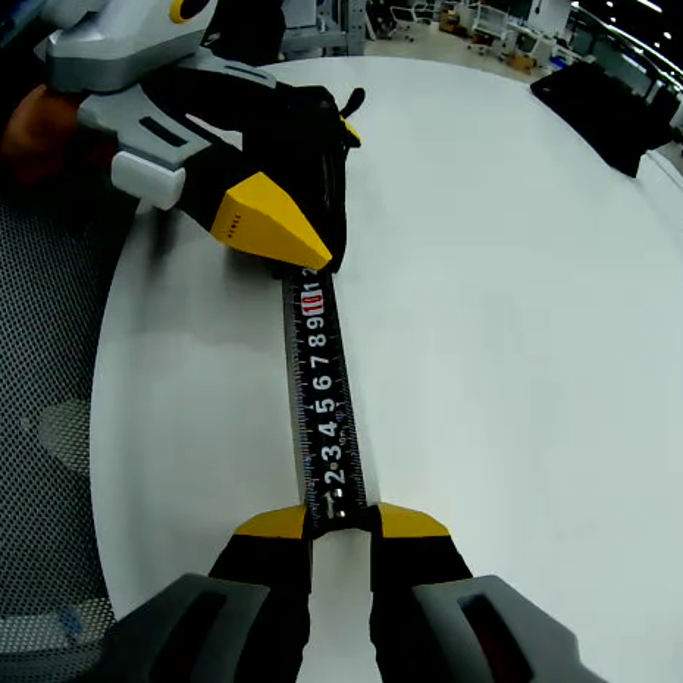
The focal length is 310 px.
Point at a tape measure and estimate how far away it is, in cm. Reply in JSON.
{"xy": [320, 404], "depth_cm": 12.1}
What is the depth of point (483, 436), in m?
0.13
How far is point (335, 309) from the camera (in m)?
0.14
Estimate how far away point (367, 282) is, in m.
0.16
